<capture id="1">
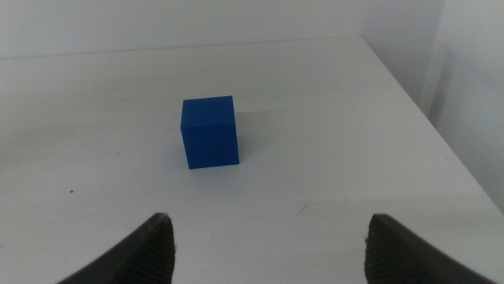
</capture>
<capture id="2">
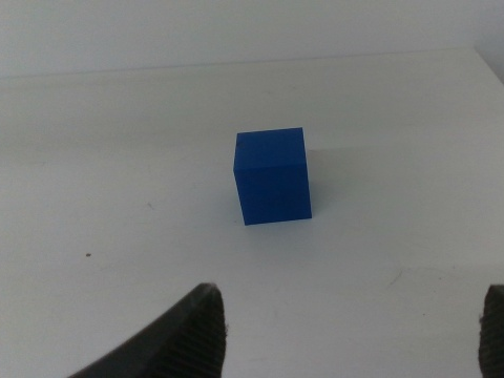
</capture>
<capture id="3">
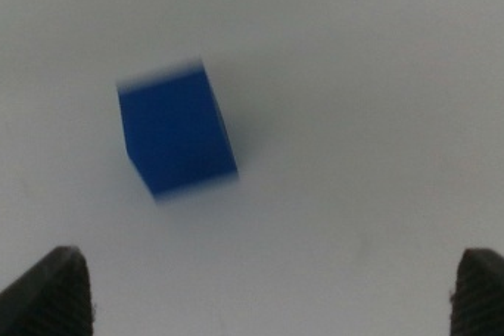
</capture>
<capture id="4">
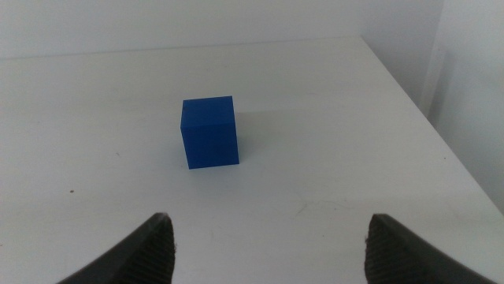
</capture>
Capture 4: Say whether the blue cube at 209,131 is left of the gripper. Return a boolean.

true

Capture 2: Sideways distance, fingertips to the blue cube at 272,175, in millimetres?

left by 45

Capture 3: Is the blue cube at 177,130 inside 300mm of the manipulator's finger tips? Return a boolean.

true

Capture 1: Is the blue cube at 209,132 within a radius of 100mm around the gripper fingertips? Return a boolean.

false

